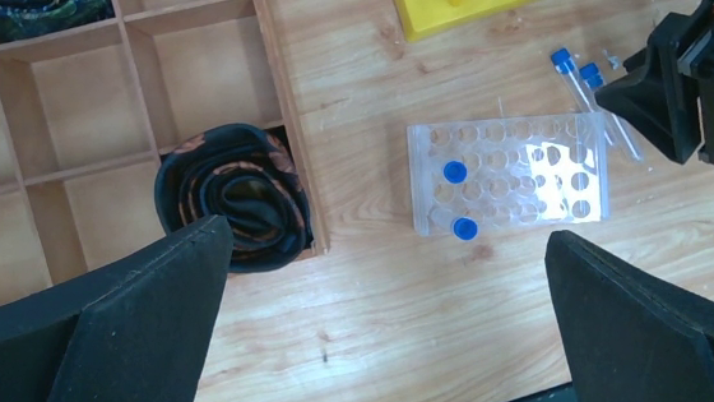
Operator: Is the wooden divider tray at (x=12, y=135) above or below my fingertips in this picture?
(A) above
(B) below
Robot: (A) above
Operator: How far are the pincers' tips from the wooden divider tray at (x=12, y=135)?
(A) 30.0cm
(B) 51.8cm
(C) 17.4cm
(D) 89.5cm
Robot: (A) 30.0cm
